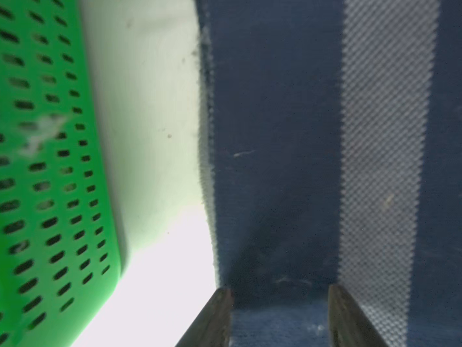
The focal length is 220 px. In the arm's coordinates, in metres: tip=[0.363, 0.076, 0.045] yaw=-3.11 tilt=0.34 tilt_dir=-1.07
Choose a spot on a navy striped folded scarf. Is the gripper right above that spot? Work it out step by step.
Navy striped folded scarf: pixel (275, 100)
Going straight down, the gripper lands at: (266, 276)
Gap right in the picture: about 0.002 m
Gap up in the picture: about 0.075 m
Picture right, in the arm's axes = (cos(yaw), sin(yaw)) = (cos(-3.11), sin(-3.11)) = (-1.000, -0.032)
Picture up, in the arm's axes = (-sin(yaw), cos(yaw)) = (0.032, -1.000)
Move = gap right * picture right + gap up * picture up = 0.002 * (-1.000, -0.032) + 0.075 * (0.032, -1.000) = (0.000, -0.075) m
New position = tip + move = (0.363, 0.076) + (0.000, -0.075) = (0.363, 0.001) m
Distance to move = sqrt(0.000^2 + (-0.075)^2) = 0.075 m
Lined up (within 0.02 m)? 0.075 >= 0.02, so no
